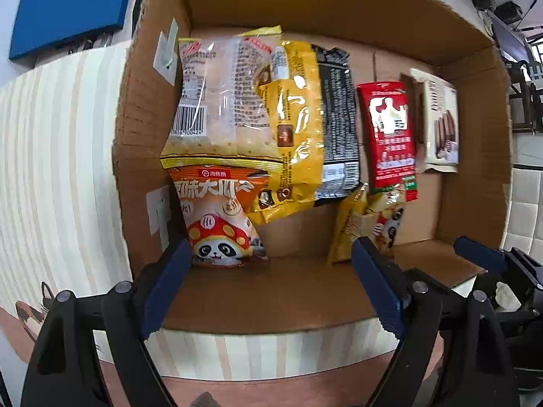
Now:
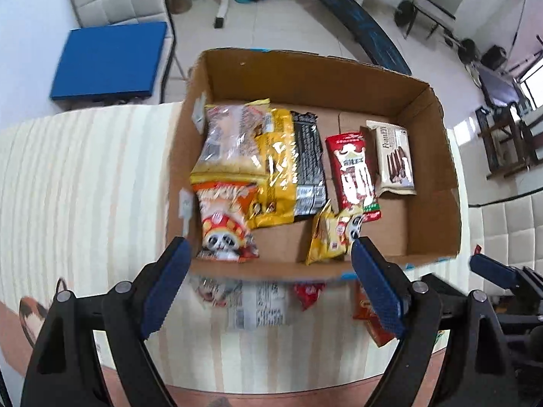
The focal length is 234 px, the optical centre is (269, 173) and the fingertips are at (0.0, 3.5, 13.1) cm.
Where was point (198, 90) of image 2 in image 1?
[164, 17]
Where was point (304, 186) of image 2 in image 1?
[333, 164]
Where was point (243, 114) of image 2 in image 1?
[240, 54]
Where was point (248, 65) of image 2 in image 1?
out of view
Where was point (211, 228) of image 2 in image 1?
[200, 237]
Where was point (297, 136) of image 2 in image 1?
[325, 85]
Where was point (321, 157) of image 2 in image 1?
[355, 117]
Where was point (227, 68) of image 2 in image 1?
out of view
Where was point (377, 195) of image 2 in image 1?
[417, 172]
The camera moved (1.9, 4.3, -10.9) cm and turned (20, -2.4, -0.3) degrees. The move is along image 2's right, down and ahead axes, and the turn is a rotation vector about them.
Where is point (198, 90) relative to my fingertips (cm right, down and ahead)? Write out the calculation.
Same point in image 1: (164, 17)
Lens distortion: too large to triangulate
Depth by eye: about 27.2 cm
Right of the camera: about -8.9 cm
Down from the camera: about -10.4 cm
From the fingertips = (right, down, depth) - fingertips = (-8.9, -10.4, 27.2) - (0.0, 3.5, 13.1) = (-8.9, -13.9, 14.1) cm
Is that point where the fingertips would close? no
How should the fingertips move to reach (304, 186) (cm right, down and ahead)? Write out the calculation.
Same point in image 1: (333, 164)
Lens distortion: small
Without the rotation = (333, 164) rotated by (-20, 2.4, 0.3) degrees = (347, 249)
Parallax in y = 249 - 186 = 63 px
Pixels from centre = 249 - 173 = 76 px
Depth = (focal length * move down - pixels from centre * move ahead) / parallax = (234 * 4.3 - 76 * (-10.9)) / 63 = (1006.2 - (-828.4)) / 63 = 1834.6 / 63 = 29.1 cm
Right of the camera = (x - centre x) * depth / focal length = (304 - 269) * 29.1 / 234 = 4.4 cm
Down from the camera = (y - centre y) * depth / focal length = (186 - 173) * 29.1 / 234 = 1.6 cm
From the fingertips = (right, down, depth) - fingertips = (4.4, 1.6, 29.1) - (0.0, 3.5, 13.1) = (4.4, -1.9, 16.0) cm
Is that point where the fingertips would close? no
